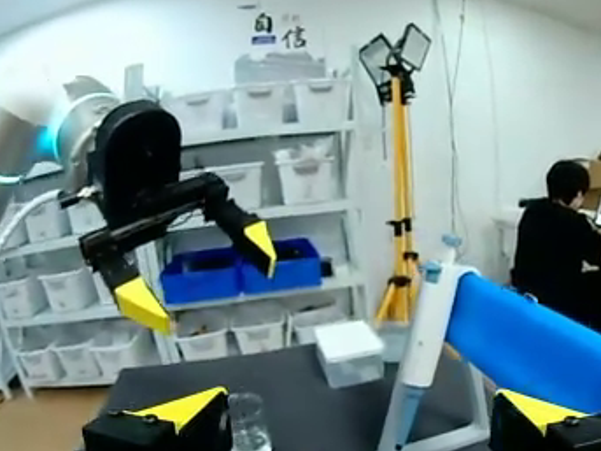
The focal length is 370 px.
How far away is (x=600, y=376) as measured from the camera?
0.140 meters

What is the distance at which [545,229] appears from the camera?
135.1 centimetres

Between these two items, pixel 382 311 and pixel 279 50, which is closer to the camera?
pixel 382 311

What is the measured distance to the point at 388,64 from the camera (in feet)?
5.441

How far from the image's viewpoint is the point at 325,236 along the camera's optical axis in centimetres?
246.7

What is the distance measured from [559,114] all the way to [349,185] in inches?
82.39

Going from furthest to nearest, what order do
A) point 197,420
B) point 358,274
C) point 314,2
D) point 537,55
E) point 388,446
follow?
point 537,55 → point 314,2 → point 358,274 → point 388,446 → point 197,420

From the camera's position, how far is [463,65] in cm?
243.2

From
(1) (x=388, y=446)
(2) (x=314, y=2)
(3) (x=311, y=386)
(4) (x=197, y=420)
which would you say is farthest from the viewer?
(2) (x=314, y=2)

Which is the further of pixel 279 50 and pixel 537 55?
pixel 537 55

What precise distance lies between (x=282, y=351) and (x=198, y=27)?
2.255m

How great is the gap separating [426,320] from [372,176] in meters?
2.183

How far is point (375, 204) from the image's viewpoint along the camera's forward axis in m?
2.446

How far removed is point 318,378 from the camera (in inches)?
24.90

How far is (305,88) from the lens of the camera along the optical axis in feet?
6.030

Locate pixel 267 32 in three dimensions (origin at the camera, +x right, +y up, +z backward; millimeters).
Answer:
(-267, 1295, -2252)

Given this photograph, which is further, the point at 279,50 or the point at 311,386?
the point at 279,50

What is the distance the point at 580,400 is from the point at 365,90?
2434 millimetres

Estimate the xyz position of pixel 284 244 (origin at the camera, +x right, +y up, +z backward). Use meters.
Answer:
(-0.100, -0.120, -2.342)

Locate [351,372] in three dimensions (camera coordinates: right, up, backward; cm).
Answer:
(8.3, -25.2, -59.5)

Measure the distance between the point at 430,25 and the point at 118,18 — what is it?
2255 millimetres

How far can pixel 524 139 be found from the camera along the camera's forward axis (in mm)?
2561

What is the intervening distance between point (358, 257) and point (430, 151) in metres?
0.933
